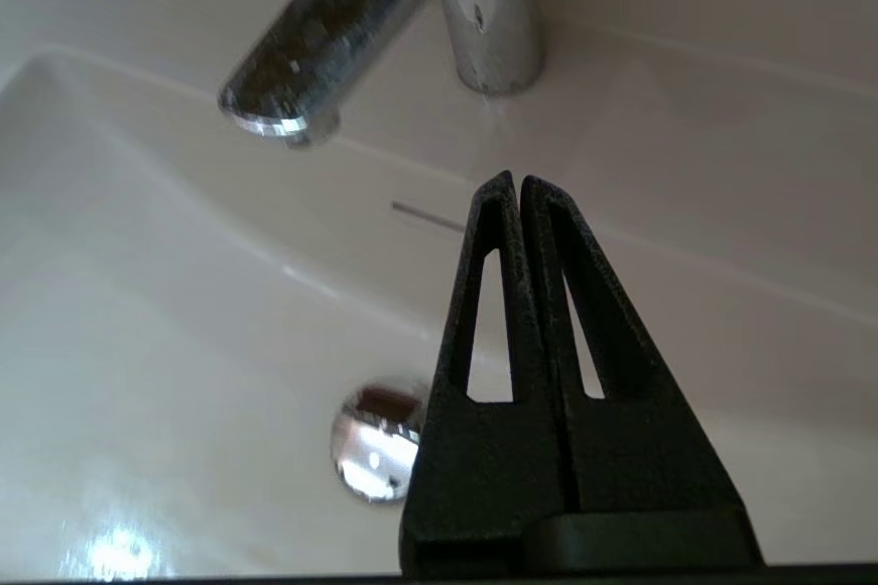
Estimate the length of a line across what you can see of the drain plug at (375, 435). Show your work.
Real size ≈ 6.2 cm
Endpoints: (359, 497), (389, 385)
Apparent size = √((389 − 359)² + (497 − 385)²) = 116 px
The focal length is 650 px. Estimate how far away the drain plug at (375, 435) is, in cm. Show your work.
Depth = focal length × real size ÷ apparent size = 650 × 6.2 ÷ 116 = 34.7 cm
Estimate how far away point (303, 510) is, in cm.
35.7
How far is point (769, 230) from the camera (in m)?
0.27
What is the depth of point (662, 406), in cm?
7.9
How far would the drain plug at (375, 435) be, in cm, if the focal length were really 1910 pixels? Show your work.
Depth = focal length × real size ÷ apparent size = 1910 × 6.2 ÷ 116 = 102.1 cm
